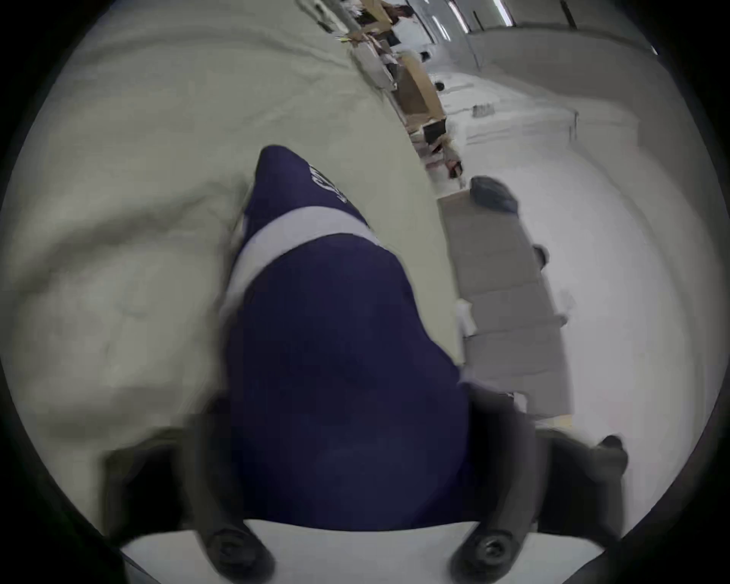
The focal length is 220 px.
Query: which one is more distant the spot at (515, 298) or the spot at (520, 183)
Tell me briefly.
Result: The spot at (520, 183) is deeper.
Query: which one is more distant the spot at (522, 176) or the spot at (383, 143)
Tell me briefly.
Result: The spot at (522, 176) is deeper.
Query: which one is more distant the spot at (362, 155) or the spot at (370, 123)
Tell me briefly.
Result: The spot at (370, 123) is deeper.
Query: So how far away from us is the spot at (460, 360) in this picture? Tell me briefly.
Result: The camera is 608 millimeters from the spot at (460, 360).
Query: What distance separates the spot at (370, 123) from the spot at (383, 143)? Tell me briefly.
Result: Close to 50 millimeters.
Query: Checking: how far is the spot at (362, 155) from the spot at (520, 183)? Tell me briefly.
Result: Roughly 3399 millimeters in a straight line.
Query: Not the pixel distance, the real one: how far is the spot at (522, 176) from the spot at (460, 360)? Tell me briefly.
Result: It's about 3354 millimeters.
